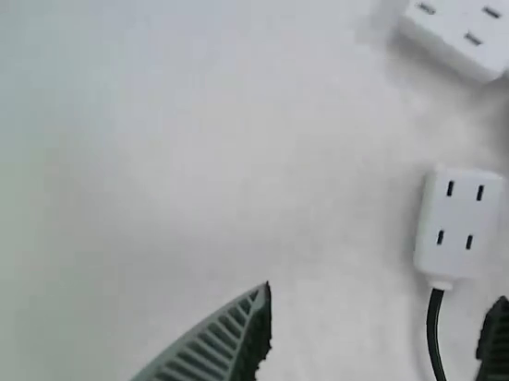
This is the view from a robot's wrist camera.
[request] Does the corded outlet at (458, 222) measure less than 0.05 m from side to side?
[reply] yes
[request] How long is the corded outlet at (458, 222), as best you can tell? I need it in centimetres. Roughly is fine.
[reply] 5
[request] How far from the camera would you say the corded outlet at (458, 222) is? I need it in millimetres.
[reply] 175
